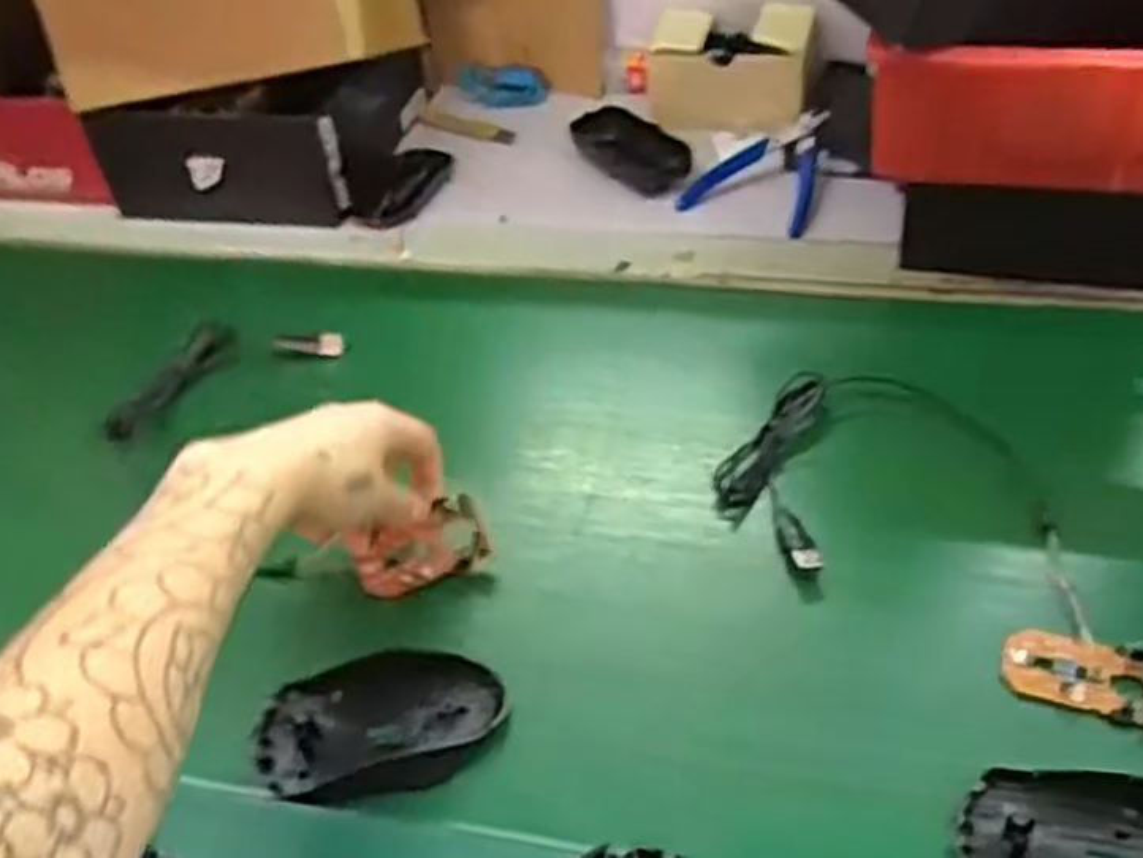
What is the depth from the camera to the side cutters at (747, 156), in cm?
84.4
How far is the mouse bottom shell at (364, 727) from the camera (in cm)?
54.1
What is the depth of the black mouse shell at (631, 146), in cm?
88.8
